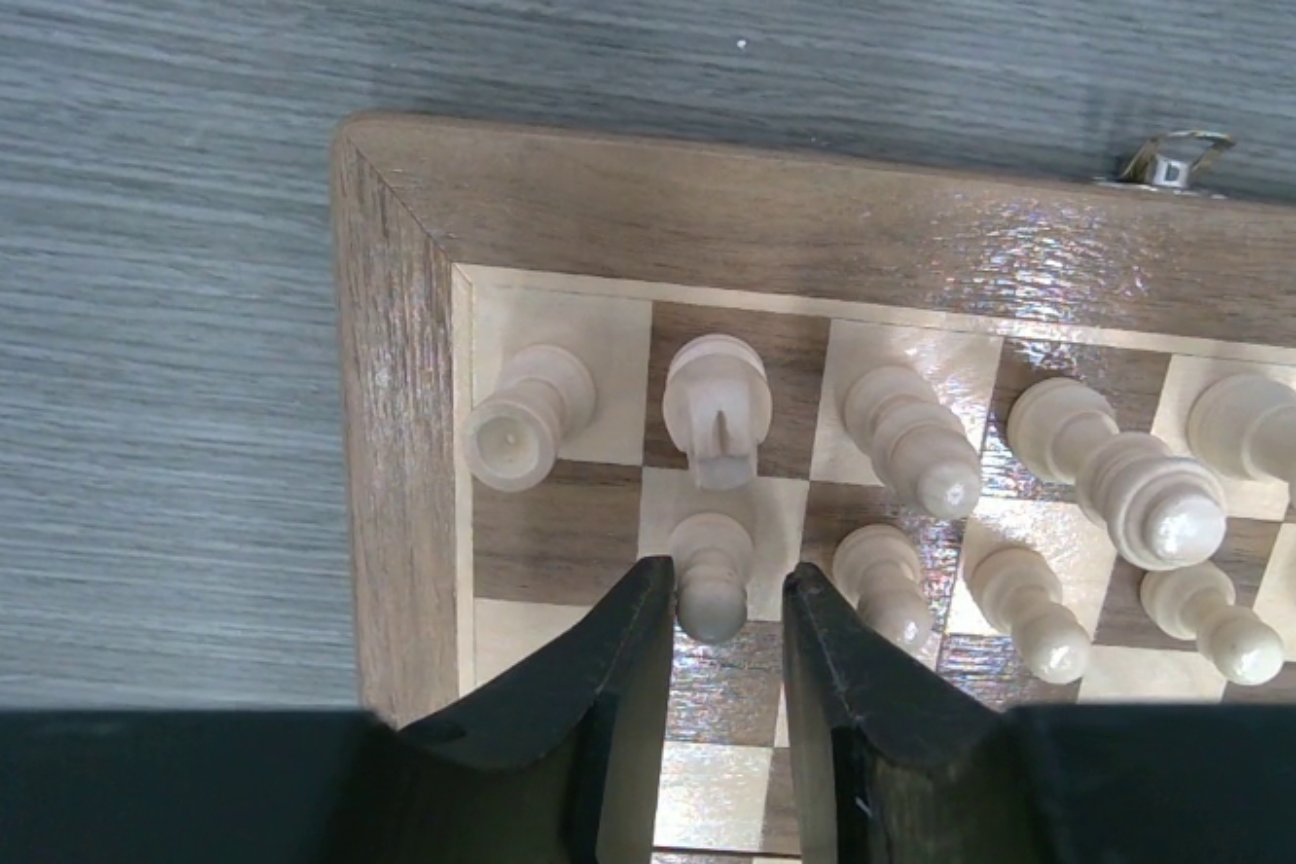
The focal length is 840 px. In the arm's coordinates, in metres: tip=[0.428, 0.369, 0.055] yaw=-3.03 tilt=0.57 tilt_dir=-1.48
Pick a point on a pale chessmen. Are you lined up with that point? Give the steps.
Pale chessmen: at (1147, 491)
Spot straight below the gripper: (721, 579)
Gap right in the picture: about 0.055 m
Gap up in the picture: about 0.028 m
Picture right, in the arm's axes = (cos(yaw), sin(yaw)) = (cos(-3.03), sin(-3.03)) = (-0.994, -0.111)
Picture up, in the arm's axes = (-sin(yaw), cos(yaw)) = (0.111, -0.994)
Move = gap right * picture right + gap up * picture up = 0.055 * (-0.994, -0.111) + 0.028 * (0.111, -0.994) = (-0.052, -0.034) m
New position = tip + move = (0.428, 0.369) + (-0.052, -0.034) = (0.376, 0.335) m
Distance to move = sqrt((-0.052)^2 + (-0.034)^2) = 0.062 m
Lined up (within 0.02 m)? 0.062 >= 0.02, so no
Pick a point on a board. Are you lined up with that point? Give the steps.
Board: at (596, 271)
Spot straight below the gripper: (721, 579)
Gap right in the picture: about -0.020 m
Gap up in the picture: about 0.053 m
Picture right, in the arm's axes = (cos(yaw), sin(yaw)) = (cos(-3.03), sin(-3.03)) = (-0.994, -0.111)
Picture up, in the arm's axes = (-sin(yaw), cos(yaw)) = (0.111, -0.994)
Move = gap right * picture right + gap up * picture up = -0.020 * (-0.994, -0.111) + 0.053 * (0.111, -0.994) = (0.026, -0.050) m
New position = tip + move = (0.428, 0.369) + (0.026, -0.050) = (0.454, 0.319) m
Distance to move = sqrt(0.026^2 + (-0.050)^2) = 0.056 m
Lined up (within 0.02 m)? 0.056 >= 0.02, so no
